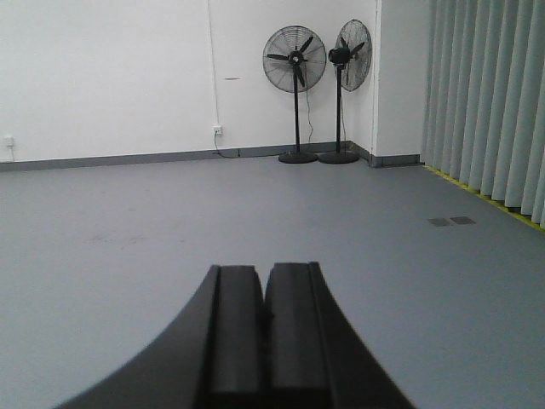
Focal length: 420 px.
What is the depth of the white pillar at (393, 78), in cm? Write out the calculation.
Physical span ~ 41.2 cm
Endpoints: (375, 78), (425, 78)
Apparent span = 425 - 375 = 50 px
Depth = focal length * physical span / apparent span = 420 * 41.2 / 50 = 346.1 cm
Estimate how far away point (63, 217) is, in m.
2.918
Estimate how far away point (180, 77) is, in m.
4.116
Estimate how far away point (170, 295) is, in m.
1.894
